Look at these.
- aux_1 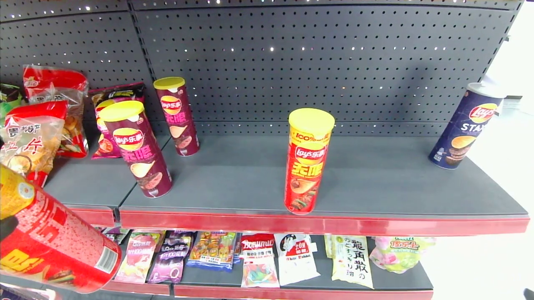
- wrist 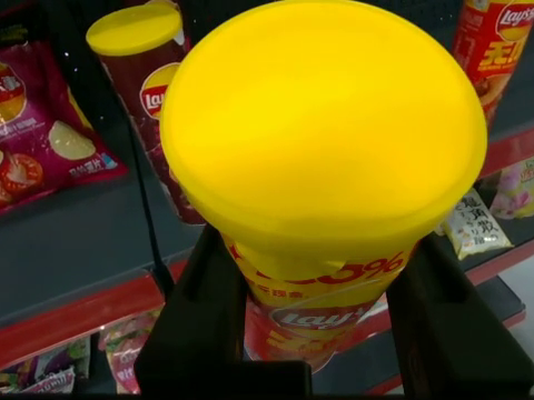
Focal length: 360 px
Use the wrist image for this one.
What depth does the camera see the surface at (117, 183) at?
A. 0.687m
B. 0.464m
B.
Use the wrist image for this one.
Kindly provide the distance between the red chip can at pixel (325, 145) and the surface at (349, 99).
0.011m.
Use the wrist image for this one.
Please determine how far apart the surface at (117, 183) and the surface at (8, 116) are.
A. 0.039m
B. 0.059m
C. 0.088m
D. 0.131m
D.
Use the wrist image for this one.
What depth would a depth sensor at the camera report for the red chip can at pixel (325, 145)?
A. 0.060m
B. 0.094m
A.
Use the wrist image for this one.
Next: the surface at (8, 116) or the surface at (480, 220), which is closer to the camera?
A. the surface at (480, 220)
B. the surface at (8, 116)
B.
